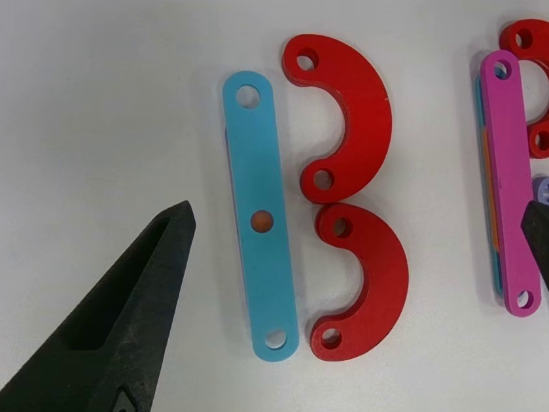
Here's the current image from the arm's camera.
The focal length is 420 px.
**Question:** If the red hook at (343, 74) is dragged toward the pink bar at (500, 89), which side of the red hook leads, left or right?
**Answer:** right

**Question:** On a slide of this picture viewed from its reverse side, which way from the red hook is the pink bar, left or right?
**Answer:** left

